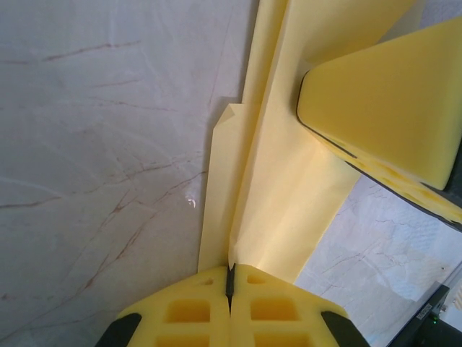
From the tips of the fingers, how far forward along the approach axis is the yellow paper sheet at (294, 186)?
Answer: Around 1.9cm.
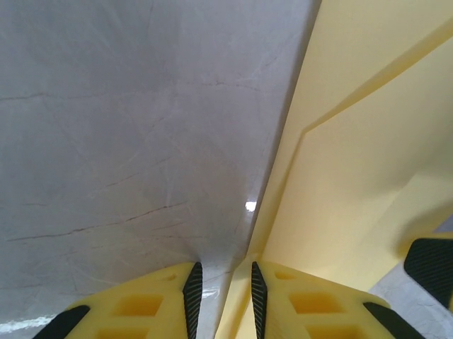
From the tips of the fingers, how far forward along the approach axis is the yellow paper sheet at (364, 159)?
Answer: Around 2.0cm.
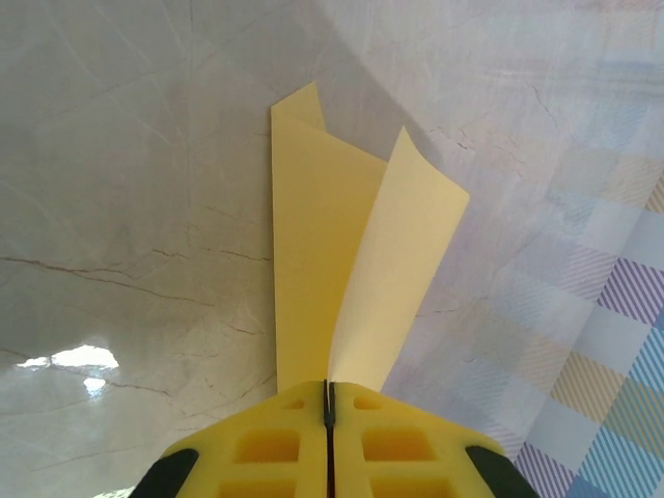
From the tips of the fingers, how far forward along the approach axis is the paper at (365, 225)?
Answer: Around 6.3cm.
